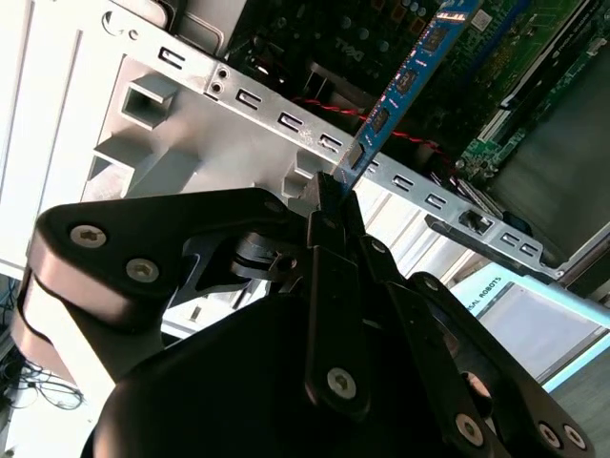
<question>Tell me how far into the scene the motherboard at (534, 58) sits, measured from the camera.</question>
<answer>24.7 cm.</answer>
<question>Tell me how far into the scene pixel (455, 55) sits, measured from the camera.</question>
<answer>31.0 cm.</answer>
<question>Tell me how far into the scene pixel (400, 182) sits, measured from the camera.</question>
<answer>19.7 cm.</answer>
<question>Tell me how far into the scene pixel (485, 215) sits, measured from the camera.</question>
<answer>20.8 cm.</answer>
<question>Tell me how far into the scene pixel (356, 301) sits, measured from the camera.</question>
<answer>8.9 cm.</answer>
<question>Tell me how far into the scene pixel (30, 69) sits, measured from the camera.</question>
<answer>32.7 cm.</answer>
